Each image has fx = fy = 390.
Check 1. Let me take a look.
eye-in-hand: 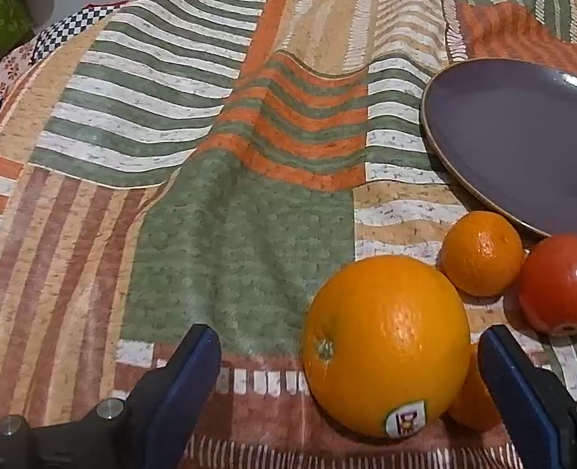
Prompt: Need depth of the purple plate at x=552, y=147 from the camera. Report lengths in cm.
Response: Roughly 21.2 cm.

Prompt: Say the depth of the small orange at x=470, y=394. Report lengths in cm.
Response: Roughly 11.4 cm.

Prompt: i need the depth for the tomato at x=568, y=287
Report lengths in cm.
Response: Roughly 12.2 cm.

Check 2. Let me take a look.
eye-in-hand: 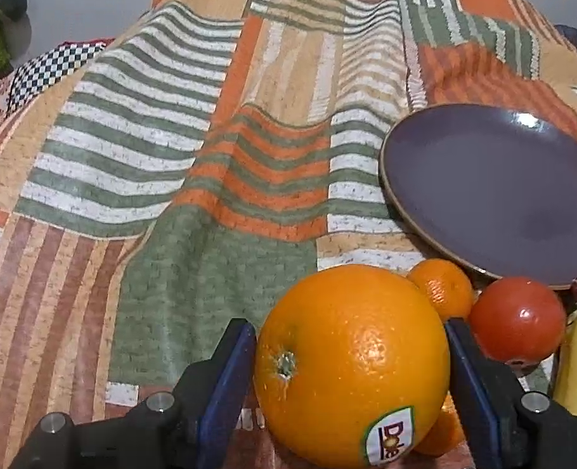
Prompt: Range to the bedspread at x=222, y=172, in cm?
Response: Roughly 23.8 cm.

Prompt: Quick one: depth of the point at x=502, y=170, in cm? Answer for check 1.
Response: Roughly 19.9 cm.

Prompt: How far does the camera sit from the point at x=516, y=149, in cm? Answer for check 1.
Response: Roughly 21.1 cm.

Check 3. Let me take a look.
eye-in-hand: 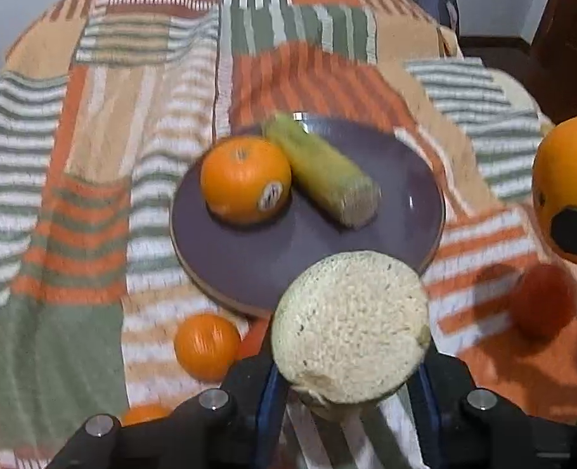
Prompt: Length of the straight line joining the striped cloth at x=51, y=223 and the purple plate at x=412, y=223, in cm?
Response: Roughly 26.8 cm.

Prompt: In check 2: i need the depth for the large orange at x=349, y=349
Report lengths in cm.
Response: Roughly 9.0 cm.

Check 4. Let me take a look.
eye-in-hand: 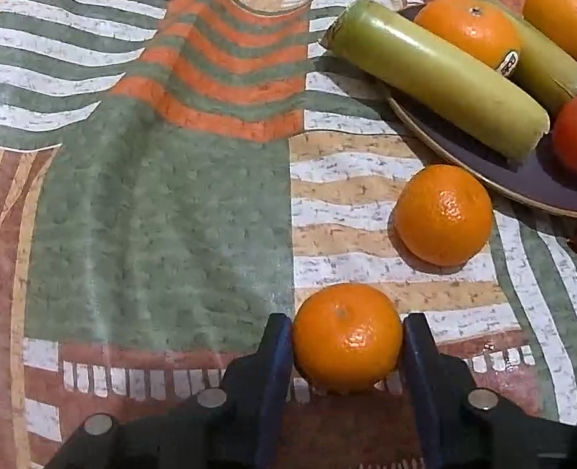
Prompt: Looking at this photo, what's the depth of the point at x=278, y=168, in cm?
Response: Roughly 16.5 cm.

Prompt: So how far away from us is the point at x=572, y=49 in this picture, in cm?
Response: Roughly 17.9 cm.

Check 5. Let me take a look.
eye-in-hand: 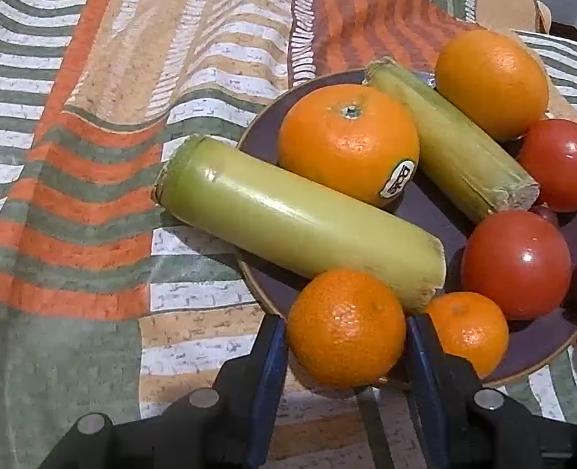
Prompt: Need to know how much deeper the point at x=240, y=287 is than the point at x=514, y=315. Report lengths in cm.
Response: Roughly 3.2 cm.

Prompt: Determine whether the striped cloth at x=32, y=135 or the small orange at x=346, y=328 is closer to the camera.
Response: The small orange.

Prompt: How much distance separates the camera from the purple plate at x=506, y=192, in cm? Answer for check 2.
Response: Roughly 24.4 cm.

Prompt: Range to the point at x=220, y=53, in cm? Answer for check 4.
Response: Roughly 19.8 cm.

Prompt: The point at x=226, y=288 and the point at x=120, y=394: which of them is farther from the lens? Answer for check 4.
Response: The point at x=226, y=288.

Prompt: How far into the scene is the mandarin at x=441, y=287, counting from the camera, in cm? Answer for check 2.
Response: Roughly 16.7 cm.

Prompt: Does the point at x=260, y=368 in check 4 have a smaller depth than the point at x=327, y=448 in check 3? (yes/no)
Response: Yes.

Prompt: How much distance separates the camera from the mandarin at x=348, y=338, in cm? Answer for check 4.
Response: Roughly 10.4 cm.

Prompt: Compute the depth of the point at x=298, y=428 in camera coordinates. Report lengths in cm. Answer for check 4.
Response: Roughly 11.1 cm.

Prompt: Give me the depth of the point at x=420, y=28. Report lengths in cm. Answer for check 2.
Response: Roughly 42.2 cm.

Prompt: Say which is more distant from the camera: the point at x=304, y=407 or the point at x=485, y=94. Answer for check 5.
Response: The point at x=485, y=94.

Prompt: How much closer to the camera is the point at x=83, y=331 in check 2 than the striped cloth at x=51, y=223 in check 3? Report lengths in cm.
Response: 8.4 cm.

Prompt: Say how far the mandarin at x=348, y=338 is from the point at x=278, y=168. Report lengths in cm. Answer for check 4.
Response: Roughly 8.6 cm.

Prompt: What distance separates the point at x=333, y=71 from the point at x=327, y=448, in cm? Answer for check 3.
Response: Roughly 38.7 cm.

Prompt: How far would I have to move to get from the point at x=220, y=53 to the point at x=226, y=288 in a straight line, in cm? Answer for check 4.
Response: Roughly 13.6 cm.

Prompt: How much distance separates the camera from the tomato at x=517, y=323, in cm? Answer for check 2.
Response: Roughly 14.4 cm.

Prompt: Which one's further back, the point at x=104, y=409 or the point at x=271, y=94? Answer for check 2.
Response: The point at x=271, y=94.

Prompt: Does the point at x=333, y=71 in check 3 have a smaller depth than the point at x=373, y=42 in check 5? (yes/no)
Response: No.

